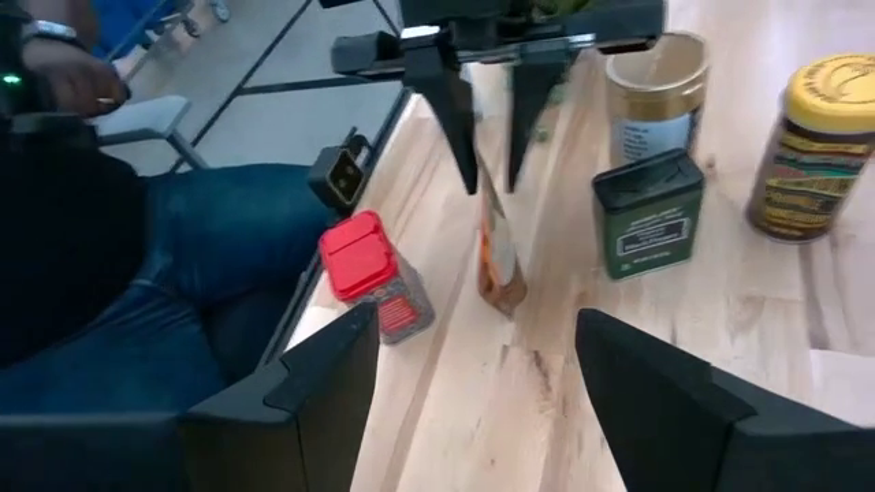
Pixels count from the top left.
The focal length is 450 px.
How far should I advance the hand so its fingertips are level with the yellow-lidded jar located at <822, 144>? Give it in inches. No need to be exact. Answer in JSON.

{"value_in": 5}

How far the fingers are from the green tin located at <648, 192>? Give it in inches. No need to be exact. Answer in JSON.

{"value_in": 7}

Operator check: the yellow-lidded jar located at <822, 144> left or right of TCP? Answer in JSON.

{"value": "right"}

